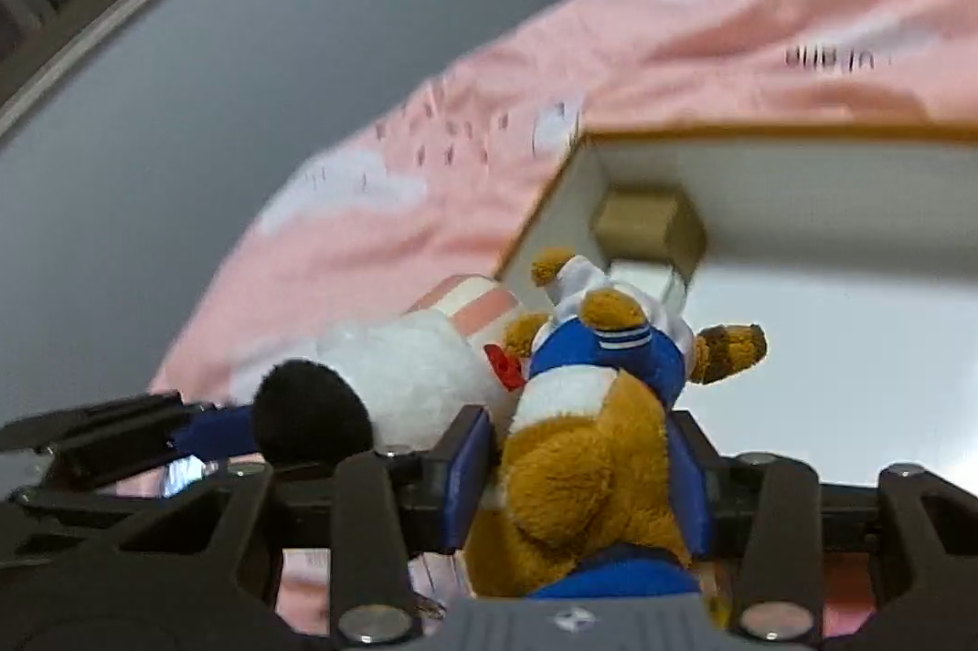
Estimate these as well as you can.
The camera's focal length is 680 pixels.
Would the centre of the photo get closer to the blue sailor outfit if the blue sailor outfit were nudged slightly leftward?
Answer: yes
Which direction should the blue sailor outfit be pushed, toward the camera or away from the camera, so it ends up the same distance from the lens as the small cardboard block near x=649, y=231?
Answer: away from the camera
A robot must reject the incorrect claim about distance to the camera. Which does it reject: the blue sailor outfit is nearer or the small cardboard block near x=649, y=231 is nearer?
Answer: the small cardboard block is nearer
Trimming the image from the bottom edge upward, which of the blue sailor outfit or the small cardboard block near x=649, y=231 stays visible longer?
Answer: the small cardboard block
In image coordinates where y increases downward, which object has the smaller y value: the small cardboard block near x=649, y=231 or the blue sailor outfit?
Answer: the small cardboard block
